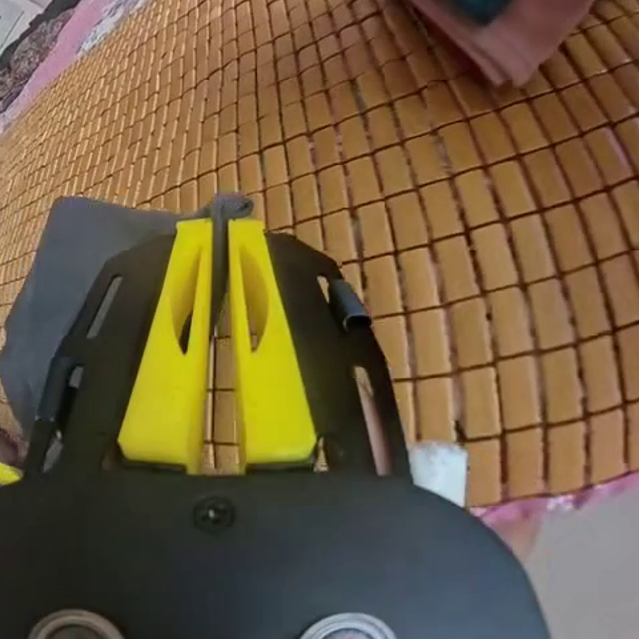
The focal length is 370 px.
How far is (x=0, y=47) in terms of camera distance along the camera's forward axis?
89.7 cm

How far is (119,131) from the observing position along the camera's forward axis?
0.41 meters

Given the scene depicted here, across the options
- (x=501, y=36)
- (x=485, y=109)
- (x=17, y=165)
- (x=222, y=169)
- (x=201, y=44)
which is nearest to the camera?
(x=501, y=36)

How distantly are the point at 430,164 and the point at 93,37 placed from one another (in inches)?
33.68

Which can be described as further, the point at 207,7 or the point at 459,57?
the point at 207,7

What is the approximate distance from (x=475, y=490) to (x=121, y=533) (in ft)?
0.65

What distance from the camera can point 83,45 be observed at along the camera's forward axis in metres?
0.60

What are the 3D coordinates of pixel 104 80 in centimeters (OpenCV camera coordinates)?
(-35.3, -39.8, 46.9)

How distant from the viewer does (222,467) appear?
0.837 ft

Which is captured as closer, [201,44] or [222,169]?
[222,169]

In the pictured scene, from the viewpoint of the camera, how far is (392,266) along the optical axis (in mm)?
233

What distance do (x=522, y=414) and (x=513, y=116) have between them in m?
0.18

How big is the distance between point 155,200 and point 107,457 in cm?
33.4

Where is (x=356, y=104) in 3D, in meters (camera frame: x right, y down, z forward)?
(0.036, -0.161, 0.260)

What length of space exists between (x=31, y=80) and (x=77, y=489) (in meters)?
1.29

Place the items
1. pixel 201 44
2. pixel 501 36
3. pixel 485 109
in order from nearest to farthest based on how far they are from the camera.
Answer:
pixel 501 36 < pixel 485 109 < pixel 201 44

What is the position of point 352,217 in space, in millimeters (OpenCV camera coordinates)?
(24, -67, 249)

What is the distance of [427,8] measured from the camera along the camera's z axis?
0.596 ft

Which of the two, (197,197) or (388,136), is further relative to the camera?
(197,197)

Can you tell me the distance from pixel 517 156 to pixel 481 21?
0.272 ft

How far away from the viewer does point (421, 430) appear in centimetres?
21.1

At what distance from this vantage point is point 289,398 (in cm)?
7.3

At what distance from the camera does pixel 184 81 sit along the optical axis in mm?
370
